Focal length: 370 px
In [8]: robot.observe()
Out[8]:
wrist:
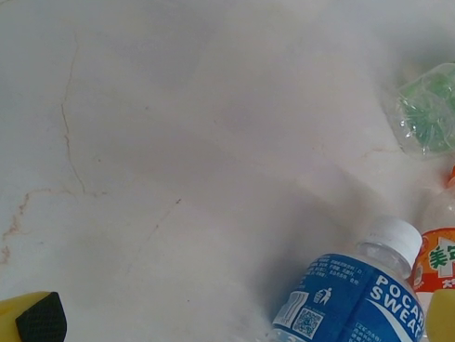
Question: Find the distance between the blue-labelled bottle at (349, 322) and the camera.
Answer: 15.8 centimetres

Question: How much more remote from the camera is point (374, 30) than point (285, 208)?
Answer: 6.2 centimetres

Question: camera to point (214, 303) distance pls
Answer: 19.5 centimetres

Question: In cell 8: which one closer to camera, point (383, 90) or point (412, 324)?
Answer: point (412, 324)

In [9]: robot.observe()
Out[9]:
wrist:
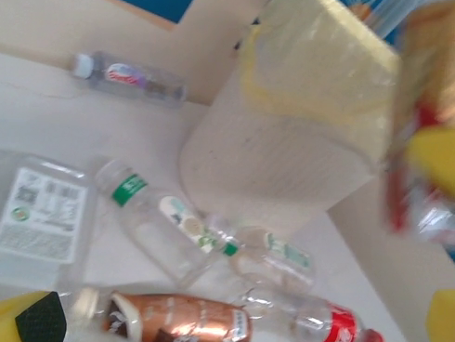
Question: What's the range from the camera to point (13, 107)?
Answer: 43.5 centimetres

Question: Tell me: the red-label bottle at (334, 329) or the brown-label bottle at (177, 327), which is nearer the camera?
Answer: the brown-label bottle

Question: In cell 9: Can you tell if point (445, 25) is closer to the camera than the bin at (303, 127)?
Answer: yes

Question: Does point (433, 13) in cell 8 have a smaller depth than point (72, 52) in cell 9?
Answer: yes

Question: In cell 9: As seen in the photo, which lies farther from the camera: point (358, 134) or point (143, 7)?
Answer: point (143, 7)

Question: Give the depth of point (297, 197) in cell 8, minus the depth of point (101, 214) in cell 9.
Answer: -18.4 centimetres

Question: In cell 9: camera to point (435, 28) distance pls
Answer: 20.3 centimetres

